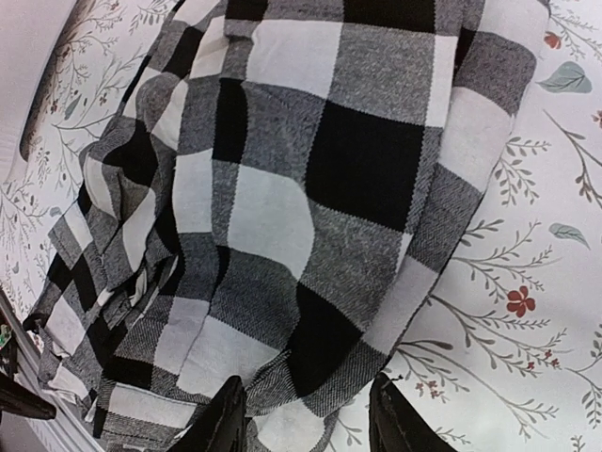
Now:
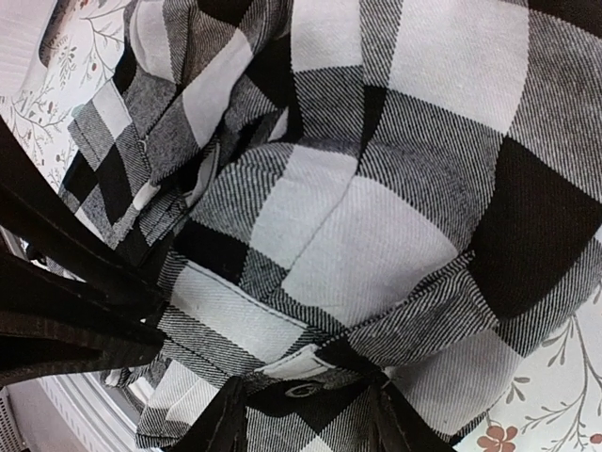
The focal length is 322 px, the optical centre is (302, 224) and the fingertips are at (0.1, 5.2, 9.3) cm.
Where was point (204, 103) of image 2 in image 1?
[133, 243]
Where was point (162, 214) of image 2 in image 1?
[116, 309]
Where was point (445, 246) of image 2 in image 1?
[266, 350]
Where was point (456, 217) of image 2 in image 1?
[272, 331]
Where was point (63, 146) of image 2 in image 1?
[45, 237]
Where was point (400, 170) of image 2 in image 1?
[231, 309]
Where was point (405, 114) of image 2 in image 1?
[243, 261]
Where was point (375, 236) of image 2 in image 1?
[219, 351]
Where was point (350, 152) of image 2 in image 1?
[205, 297]
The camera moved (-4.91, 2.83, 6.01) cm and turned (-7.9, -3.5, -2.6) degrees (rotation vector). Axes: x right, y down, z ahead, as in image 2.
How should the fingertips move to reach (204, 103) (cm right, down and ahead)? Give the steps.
Match in image 1: (133, 243)
Lens distortion: too large to triangulate
Depth ≈ 10.9 cm
Right of the camera ≈ -3.6 cm
Down from the camera ≈ -4.5 cm
Offset = (right, down, depth) - fingertips = (-3.6, -4.5, 10.9) - (0.1, 5.2, 9.3) = (-3.7, -9.7, 1.6) cm
Between the fingers? no
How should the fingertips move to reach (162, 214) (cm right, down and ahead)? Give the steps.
Match in image 1: (116, 309)
Lens distortion: too large to triangulate
Depth ≈ 13.1 cm
Right of the camera ≈ -6.1 cm
Down from the camera ≈ -0.5 cm
Offset = (right, down, depth) - fingertips = (-6.1, -0.5, 13.1) - (0.1, 5.2, 9.3) = (-6.2, -5.7, 3.8) cm
Between the fingers? no
